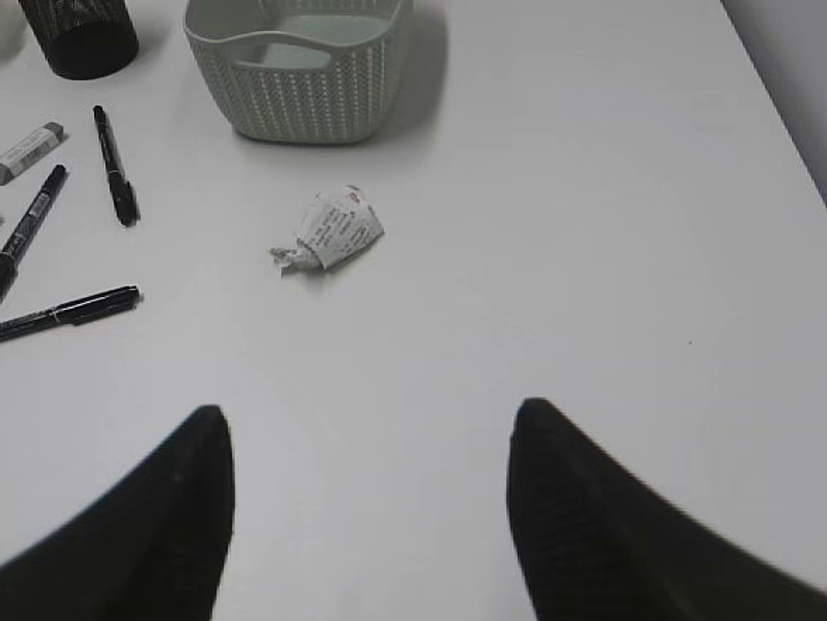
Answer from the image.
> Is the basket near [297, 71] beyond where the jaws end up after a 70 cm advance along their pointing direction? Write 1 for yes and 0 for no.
0
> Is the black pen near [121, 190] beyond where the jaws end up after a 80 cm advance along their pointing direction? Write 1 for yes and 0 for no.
0
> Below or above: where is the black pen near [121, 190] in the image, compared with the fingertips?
In the image, the black pen near [121, 190] is above the fingertips.
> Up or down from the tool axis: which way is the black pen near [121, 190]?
Move the gripper down.
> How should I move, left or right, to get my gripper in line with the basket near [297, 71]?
From what I can see, left.
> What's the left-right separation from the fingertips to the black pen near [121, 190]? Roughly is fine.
Just about 17 cm to the left.
